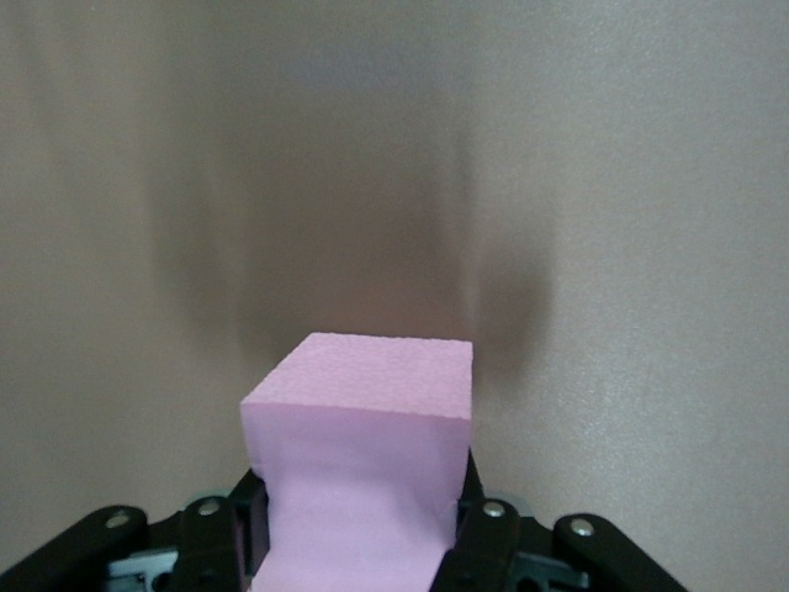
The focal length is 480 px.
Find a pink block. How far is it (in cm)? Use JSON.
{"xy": [358, 426], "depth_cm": 11.6}
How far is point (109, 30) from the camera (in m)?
0.17
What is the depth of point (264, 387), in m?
0.13
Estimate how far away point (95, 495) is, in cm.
21.5
